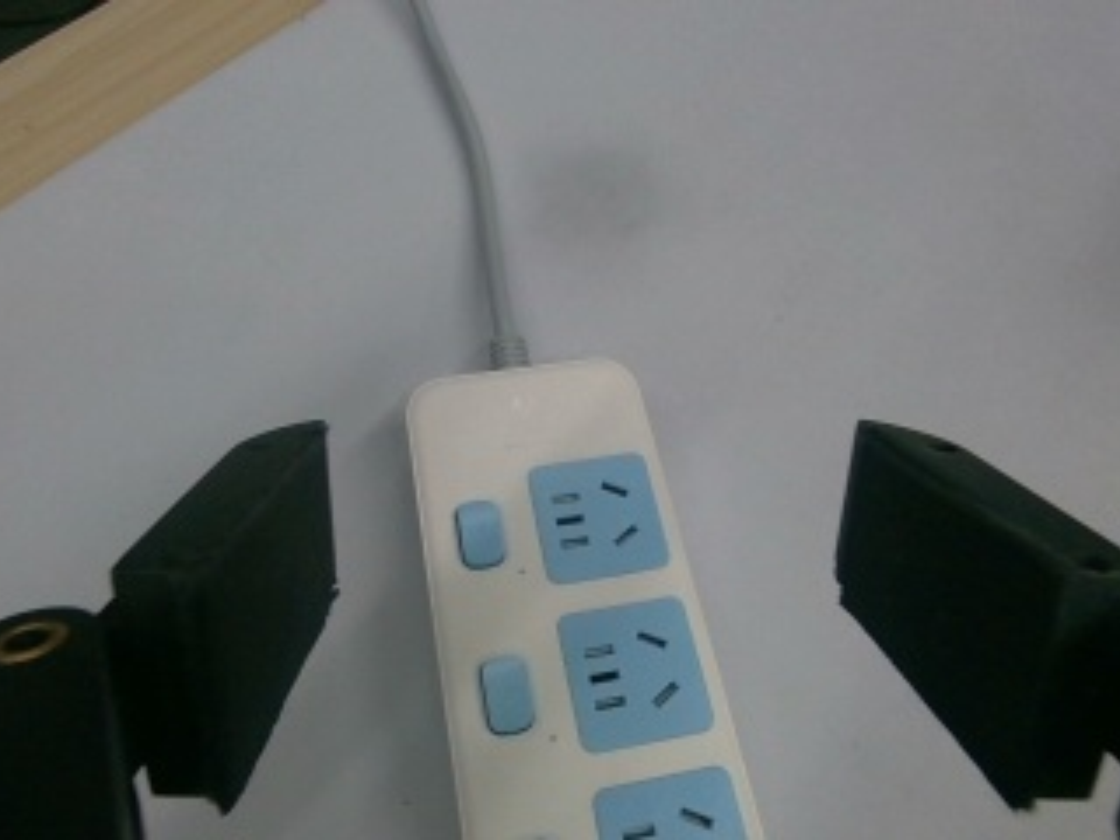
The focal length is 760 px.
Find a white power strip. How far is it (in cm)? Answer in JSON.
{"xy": [582, 687], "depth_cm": 19.1}
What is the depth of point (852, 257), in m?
0.291
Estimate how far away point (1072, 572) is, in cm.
6.5
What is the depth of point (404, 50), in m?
0.322
